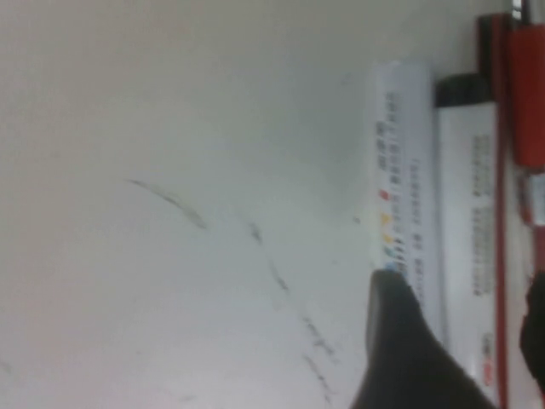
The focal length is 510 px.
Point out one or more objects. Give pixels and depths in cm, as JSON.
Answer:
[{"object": "printed barrel", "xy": [407, 170], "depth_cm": 16.2}]

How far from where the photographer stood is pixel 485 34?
0.156 metres

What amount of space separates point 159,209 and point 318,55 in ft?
0.216

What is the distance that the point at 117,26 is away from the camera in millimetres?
144

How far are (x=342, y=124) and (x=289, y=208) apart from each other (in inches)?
1.19

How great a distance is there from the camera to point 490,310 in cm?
17.1

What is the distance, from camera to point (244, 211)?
15.8 centimetres

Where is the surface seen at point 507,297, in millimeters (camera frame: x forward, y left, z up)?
(170, -79, -29)

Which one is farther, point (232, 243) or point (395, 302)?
point (232, 243)

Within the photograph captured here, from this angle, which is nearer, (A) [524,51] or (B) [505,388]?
(A) [524,51]

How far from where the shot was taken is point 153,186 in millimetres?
153

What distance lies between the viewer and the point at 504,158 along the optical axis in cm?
15.9

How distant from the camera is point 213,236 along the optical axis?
0.518ft

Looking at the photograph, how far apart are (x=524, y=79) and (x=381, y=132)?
0.146 ft

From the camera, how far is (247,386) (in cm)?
16.8

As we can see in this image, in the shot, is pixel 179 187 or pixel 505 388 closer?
pixel 179 187

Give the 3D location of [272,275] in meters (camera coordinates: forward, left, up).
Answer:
(0.163, -0.002, -0.021)
